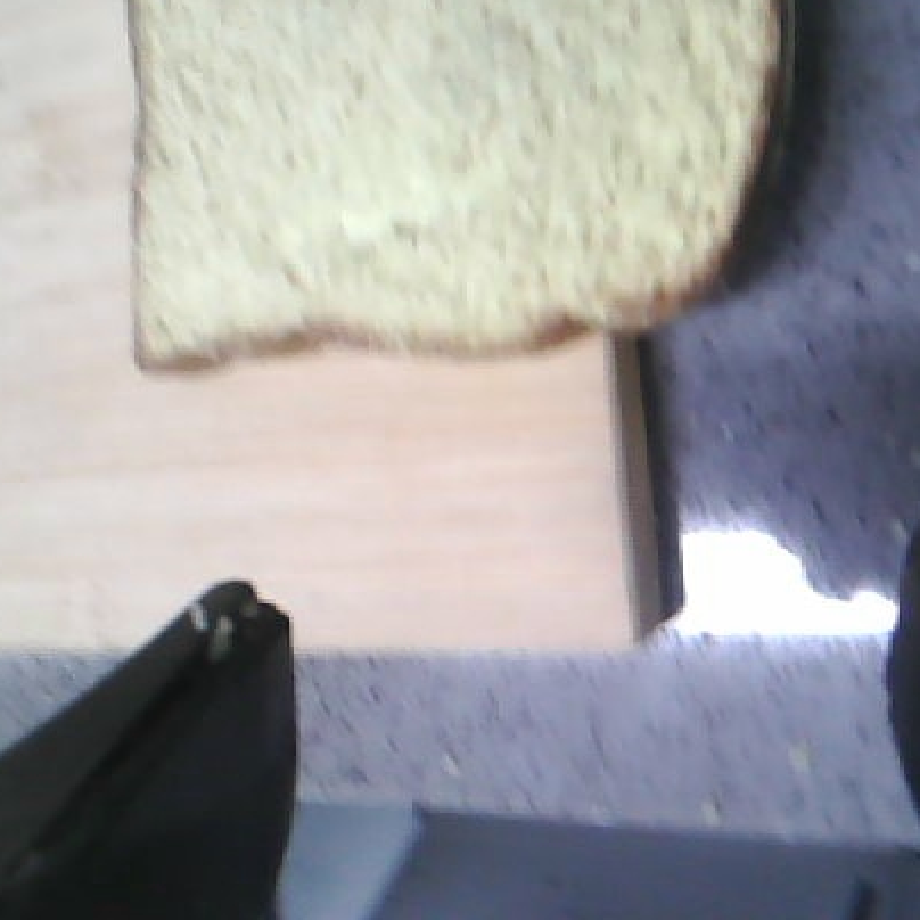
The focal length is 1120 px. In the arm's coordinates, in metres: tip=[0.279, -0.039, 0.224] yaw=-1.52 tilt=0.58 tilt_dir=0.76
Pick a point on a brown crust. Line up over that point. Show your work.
Brown crust: pixel (636, 315)
Spot straight below the gripper: (812, 541)
Gap right in the picture ≈ -0.024 m
Gap up in the picture ≈ 0.044 m
Picture right, in the arm's axes = (cos(yaw), sin(yaw)) = (cos(-1.52), sin(-1.52)) = (0.051, -0.999)
Picture up, in the arm's axes = (-sin(yaw), cos(yaw)) = (0.999, 0.051)
Move = gap right · picture right + gap up · picture up = -0.024 · (0.051, -0.999) + 0.044 · (0.999, 0.051) = (0.043, 0.026) m
New position = tip + move = (0.279, -0.039) + (0.043, 0.026) = (0.322, -0.013) m
Distance to move = √(0.043² + 0.026²) = 0.050 m
Lined up before moving (within 0.02 m)? 0.050 ≥ 0.02, so no
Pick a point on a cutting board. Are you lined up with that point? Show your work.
Cutting board: pixel (44, 493)
Spot straight below the gripper: (812, 541)
Gap right in the picture ≈ -0.186 m
Gap up in the picture ≈ 0.010 m
Picture right, in the arm's axes = (cos(yaw), sin(yaw)) = (cos(-1.52), sin(-1.52)) = (0.051, -0.999)
Picture up, in the arm's axes = (-sin(yaw), cos(yaw)) = (0.999, 0.051)
Move = gap right · picture right + gap up · picture up = -0.186 · (0.051, -0.999) + 0.010 · (0.999, 0.051) = (0.001, 0.186) m
New position = tip + move = (0.279, -0.039) + (0.001, 0.186) = (0.280, 0.147) m
Distance to move = √(0.001² + 0.186²) = 0.186 m
Lined up (within 0.02 m)? 0.186 ≥ 0.02, so no
